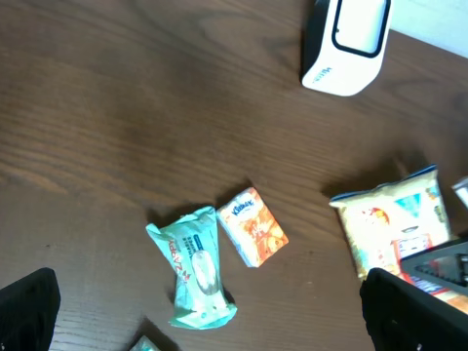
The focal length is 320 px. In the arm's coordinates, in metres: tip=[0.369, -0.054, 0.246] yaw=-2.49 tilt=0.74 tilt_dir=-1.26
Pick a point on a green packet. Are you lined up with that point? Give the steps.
Green packet: pixel (186, 240)
Where the gripper would land, going straight down: (136, 261)
Gap right in the image ≈ 0.045 m
Gap up in the image ≈ 0.021 m
Image right, in the arm's axes = (cos(yaw), sin(yaw)) = (cos(-2.49), sin(-2.49)) = (-0.795, -0.606)
Image up, in the arm's axes = (-sin(yaw), cos(yaw)) = (0.606, -0.795)
Move = gap right × image right + gap up × image up = 0.045 × (-0.795, -0.606) + 0.021 × (0.606, -0.795) = (-0.023, -0.044) m
Target = tip + move = (0.369, -0.054) + (-0.023, -0.044) = (0.346, -0.098) m
Distance to move = √((-0.023)² + (-0.044)²) = 0.050 m
Lined up (within 0.02 m)? 0.050 ≥ 0.02, so no
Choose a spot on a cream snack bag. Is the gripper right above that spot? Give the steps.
Cream snack bag: pixel (394, 218)
Where the gripper would land, going straight down: (136, 261)
Gap right in the image ≈ 0.289 m
Gap up in the image ≈ 0.049 m
Image right, in the arm's axes = (cos(yaw), sin(yaw)) = (cos(-2.49), sin(-2.49)) = (-0.795, -0.606)
Image up, in the arm's axes = (-sin(yaw), cos(yaw)) = (0.606, -0.795)
Move = gap right × image right + gap up × image up = 0.289 × (-0.795, -0.606) + 0.049 × (0.606, -0.795) = (-0.200, -0.214) m
Target = tip + move = (0.369, -0.054) + (-0.200, -0.214) = (0.169, -0.268) m
Distance to move = √((-0.200)² + (-0.214)²) = 0.293 m
Lined up (within 0.02 m)? 0.293 ≥ 0.02, so no
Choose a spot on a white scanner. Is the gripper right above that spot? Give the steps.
White scanner: pixel (346, 32)
Where the gripper would land, going straight down: (136, 261)
Gap right in the image ≈ 0.228 m
Gap up in the image ≈ 0.269 m
Image right, in the arm's axes = (cos(yaw), sin(yaw)) = (cos(-2.49), sin(-2.49)) = (-0.795, -0.606)
Image up, in the arm's axes = (-sin(yaw), cos(yaw)) = (0.606, -0.795)
Move = gap right × image right + gap up × image up = 0.228 × (-0.795, -0.606) + 0.269 × (0.606, -0.795) = (-0.018, -0.352) m
Target = tip + move = (0.369, -0.054) + (-0.018, -0.352) = (0.351, -0.406) m
Distance to move = √((-0.018)² + (-0.352)²) = 0.352 m
Lined up (within 0.02 m)? 0.352 ≥ 0.02, so no
